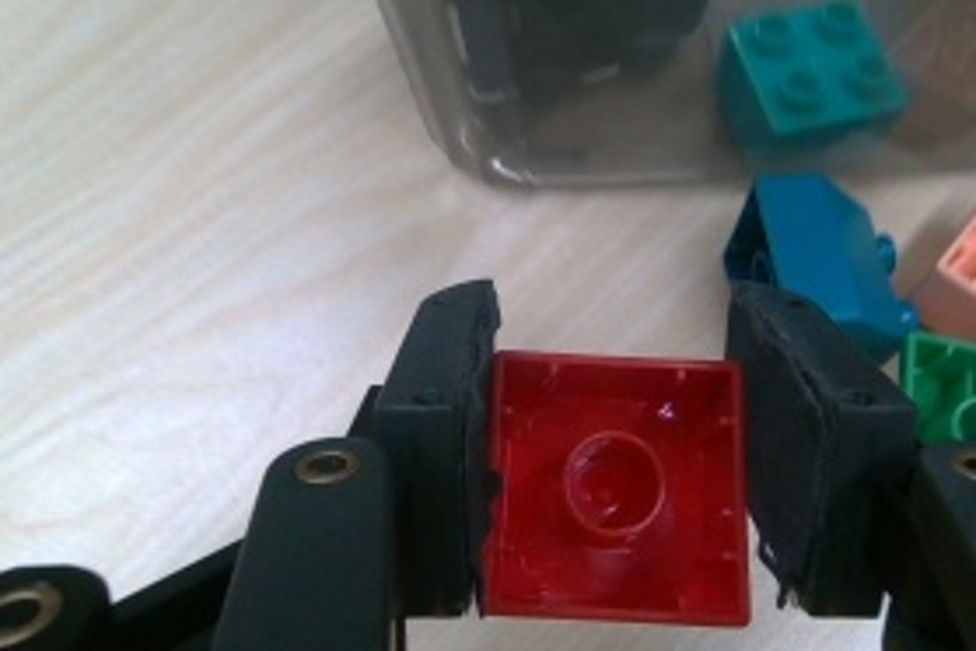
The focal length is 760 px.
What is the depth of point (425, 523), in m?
0.079
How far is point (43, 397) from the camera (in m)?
0.164
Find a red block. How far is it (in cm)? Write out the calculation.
Position in the image: (613, 488)
Opposite edges: (614, 618), (625, 359)
Apparent size = sqrt((625 - 614)^2 + (618 - 359)^2) = 259 px
Actual size: about 3.1 cm
Depth = focal length * actual size / apparent size = 760 * 3.1 / 259 = 9.1 cm
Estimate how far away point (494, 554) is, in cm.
9.0
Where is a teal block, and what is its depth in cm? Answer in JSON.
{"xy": [809, 64], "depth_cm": 13.6}
